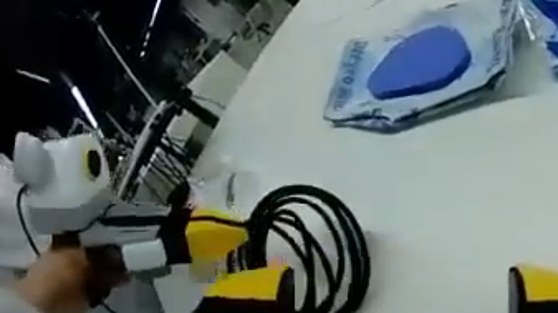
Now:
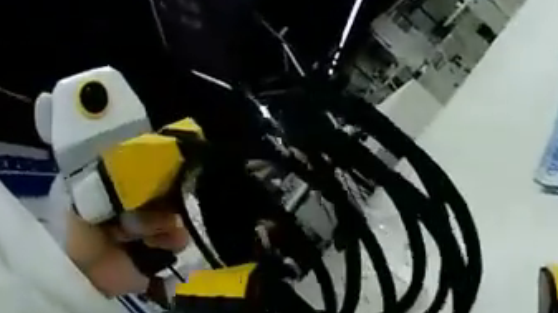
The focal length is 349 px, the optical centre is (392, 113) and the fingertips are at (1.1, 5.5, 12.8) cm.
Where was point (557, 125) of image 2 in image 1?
[340, 69]
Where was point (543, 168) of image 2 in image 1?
[331, 106]
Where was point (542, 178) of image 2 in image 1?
[330, 114]
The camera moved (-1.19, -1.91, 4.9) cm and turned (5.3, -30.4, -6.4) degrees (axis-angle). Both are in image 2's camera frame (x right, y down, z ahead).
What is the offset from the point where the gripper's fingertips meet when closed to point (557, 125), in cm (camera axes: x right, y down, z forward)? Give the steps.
Same point in image 1: (340, 69)
Lens distortion: too large to triangulate
Estimated depth: about 30.0 cm
Right of the camera: about 15.3 cm
Down from the camera: about 1.1 cm
From the fingertips = (right, down, depth) - fingertips = (15.3, 1.1, 30.0) - (1.1, 5.5, 12.8) = (14.2, -4.4, 17.2) cm
Between the fingers? no
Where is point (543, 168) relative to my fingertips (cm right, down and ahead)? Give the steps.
Same point in image 1: (331, 106)
Lens distortion: too large to triangulate
Estimated depth: about 28.9 cm
Right of the camera: about 13.5 cm
Down from the camera: about 4.9 cm
From the fingertips = (right, down, depth) - fingertips = (13.5, 4.9, 28.9) - (1.1, 5.5, 12.8) = (12.4, -0.6, 16.1) cm
Between the fingers? no
